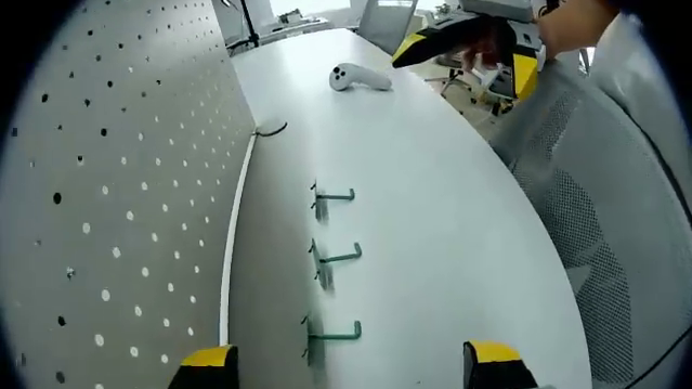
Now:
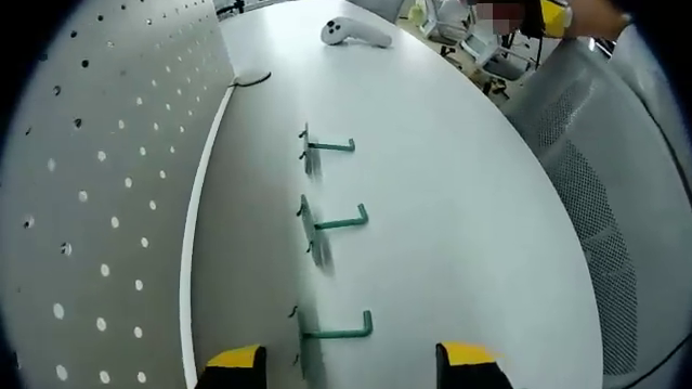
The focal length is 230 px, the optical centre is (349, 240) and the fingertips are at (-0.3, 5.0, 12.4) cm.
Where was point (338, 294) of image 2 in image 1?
[338, 308]
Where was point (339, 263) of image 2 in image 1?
[339, 287]
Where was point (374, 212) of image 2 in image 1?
[368, 249]
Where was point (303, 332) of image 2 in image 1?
[310, 334]
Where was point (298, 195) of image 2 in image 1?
[309, 238]
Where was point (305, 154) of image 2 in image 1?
[315, 204]
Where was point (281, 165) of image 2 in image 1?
[296, 213]
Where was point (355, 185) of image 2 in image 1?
[355, 228]
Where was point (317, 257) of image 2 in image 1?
[323, 282]
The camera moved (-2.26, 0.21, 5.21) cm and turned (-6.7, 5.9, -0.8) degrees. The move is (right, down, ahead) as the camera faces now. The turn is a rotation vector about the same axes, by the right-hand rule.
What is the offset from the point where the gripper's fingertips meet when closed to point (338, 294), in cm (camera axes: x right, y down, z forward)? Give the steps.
Same point in image 1: (338, 308)
Lens distortion: small
With the camera's turn undone = (338, 308) rotated by (6.7, -5.9, 0.8) degrees = (314, 280)
Shift in x = 314 − 338 = -24 px
Pixels from centre = 314 − 349 = -35 px
Depth = (focal length × move right − pixels from centre × move ahead) / shift = (230 × (-2.26) − (-35) × 5.21) / (-24) = (-519.8 − (-182.35)) / (-24) = -337.45 / (-24) = 14.1 cm
Right of the camera = (x − centre x) × depth / focal length = (338 − 349) × 14.1 / 230 = -0.7 cm
Down from the camera = (y − centre y) × depth / focal length = (294 − 240) × 14.1 / 230 = 3.3 cm
Offset = (right, down, depth) − fingertips = (-0.7, 3.3, 14.1) − (-0.3, 5.0, 12.4) = (-0.4, -1.7, 1.7) cm
Would the fingertips close on that exact spot? no
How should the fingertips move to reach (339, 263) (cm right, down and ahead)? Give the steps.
Same point in image 1: (339, 287)
Lens distortion: small
With the camera's turn undone = (339, 287) rotated by (6.7, -5.9, 0.8) degrees = (315, 260)
Shift in x = 315 − 339 = -24 px
Pixels from centre = 315 − 349 = -34 px
Depth = (focal length × move right − pixels from centre × move ahead) / shift = (230 × (-2.26) − (-34) × 5.21) / (-24) = (-519.8 − (-177.14)) / (-24) = -342.66 / (-24) = 14.3 cm
Right of the camera = (x − centre x) × depth / focal length = (339 − 349) × 14.3 / 230 = -0.6 cm
Down from the camera = (y − centre y) × depth / focal length = (263 − 240) × 14.3 / 230 = 1.4 cm
Offset = (right, down, depth) − fingertips = (-0.6, 1.4, 14.3) − (-0.3, 5.0, 12.4) = (-0.3, -3.6, 1.9) cm
Would the fingertips close on that exact spot? no
